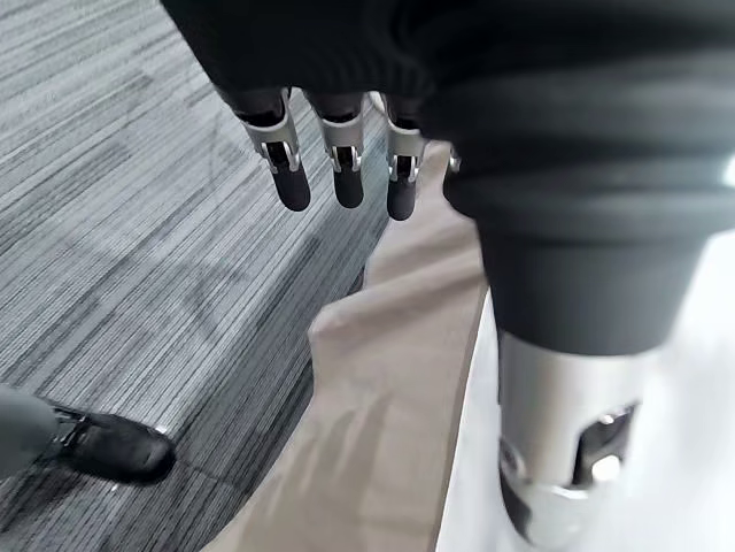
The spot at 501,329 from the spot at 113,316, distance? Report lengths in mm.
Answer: 569
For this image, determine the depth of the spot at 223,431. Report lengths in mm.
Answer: 497
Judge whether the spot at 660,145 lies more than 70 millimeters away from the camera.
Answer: no
